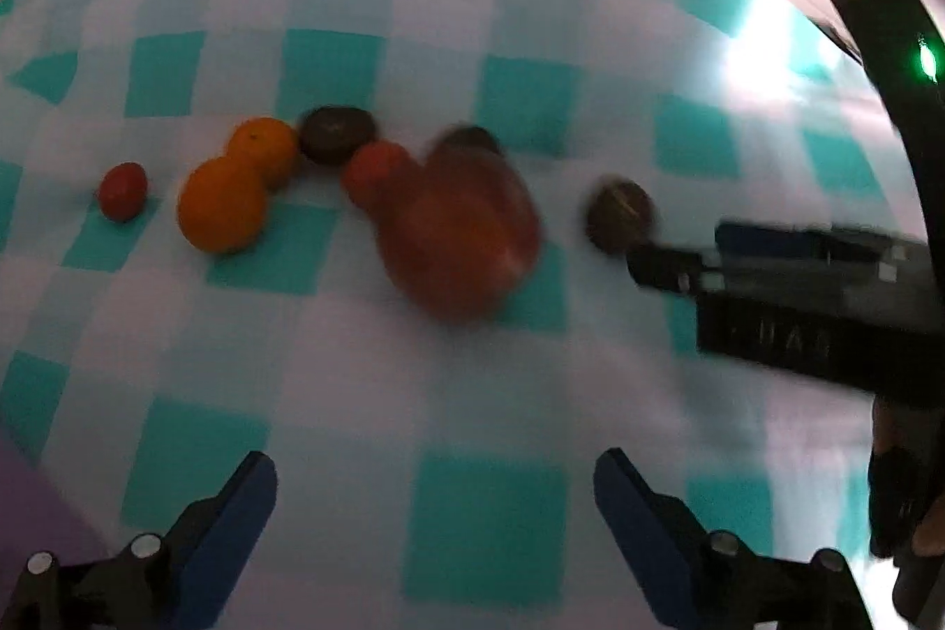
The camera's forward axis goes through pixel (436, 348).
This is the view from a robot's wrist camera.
**Question:** Taking the camera as the origin, where is the large red apple? Express it as x, y, z in metres along x right, y down, z forward.
**Answer:** [0.007, -0.036, 0.133]

